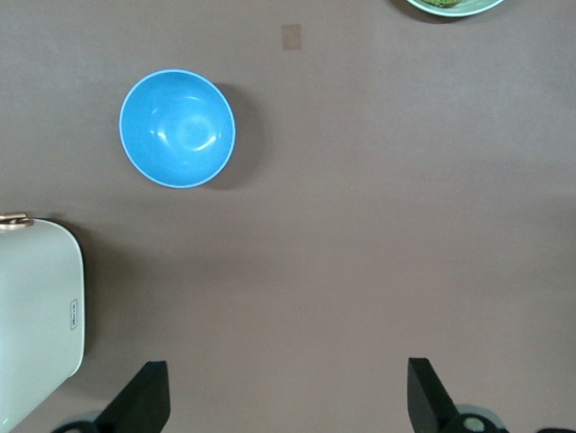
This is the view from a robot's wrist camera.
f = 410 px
- Which way is the blue bowl at (177, 118) from the hand, and how far along each of the hand's axes? Roughly is fine.
- Shift 162 mm to the left, 151 mm up and 350 mm forward.
